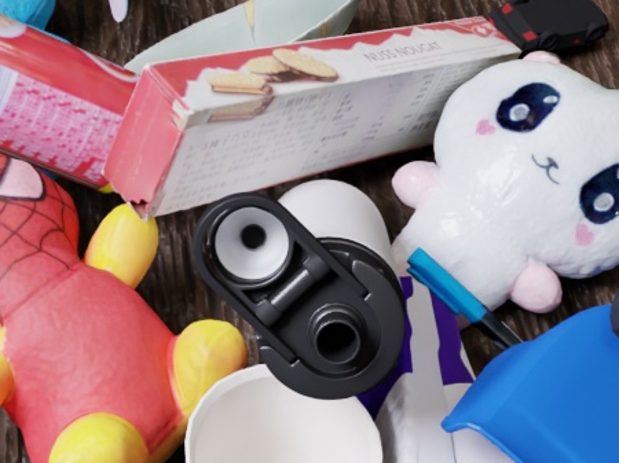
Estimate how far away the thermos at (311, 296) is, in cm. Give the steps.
Edges: (239, 193), (377, 385)
True size across the view ≈ 11.1 cm
Size in the image = √((377 - 239)² + (385 - 193)²) = 236 px
Focal length ≈ 1260 px
Depth = focal length × true size / size in the image = 1260 × 11.1 / 236 = 59.3 cm
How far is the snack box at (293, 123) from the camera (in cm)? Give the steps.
Edges: (107, 155), (520, 52)
True size across the view ≈ 23.4 cm
Size in the image = √((520 - 107)² + (155 - 52)²) = 426 px
Depth = focal length × true size / size in the image = 1260 × 23.4 / 426 = 69.2 cm
